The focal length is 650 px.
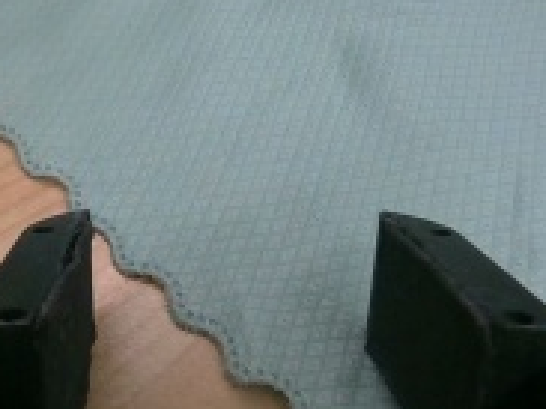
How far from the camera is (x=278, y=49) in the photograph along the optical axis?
5.78 inches

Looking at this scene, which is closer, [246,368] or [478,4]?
[246,368]

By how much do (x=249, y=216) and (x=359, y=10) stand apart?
70 millimetres

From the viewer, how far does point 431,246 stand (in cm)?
8.5

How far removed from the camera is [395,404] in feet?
0.340

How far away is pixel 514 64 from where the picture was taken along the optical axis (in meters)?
0.152

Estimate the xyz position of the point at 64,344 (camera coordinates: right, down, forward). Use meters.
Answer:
(-0.025, 0.017, 0.075)

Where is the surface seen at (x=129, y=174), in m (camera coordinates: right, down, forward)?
(-0.028, -0.006, 0.123)

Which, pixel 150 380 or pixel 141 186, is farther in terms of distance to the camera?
pixel 141 186

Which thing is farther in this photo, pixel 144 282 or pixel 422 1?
pixel 422 1

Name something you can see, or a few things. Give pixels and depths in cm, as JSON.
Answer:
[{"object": "cloth", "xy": [374, 49], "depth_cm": 15.0}]

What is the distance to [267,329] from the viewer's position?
10.9cm

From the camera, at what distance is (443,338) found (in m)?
0.077

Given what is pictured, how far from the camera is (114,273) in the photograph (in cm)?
11.2

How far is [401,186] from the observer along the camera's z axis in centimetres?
12.0

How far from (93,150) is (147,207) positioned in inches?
0.69

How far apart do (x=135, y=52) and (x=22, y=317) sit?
3.46 inches
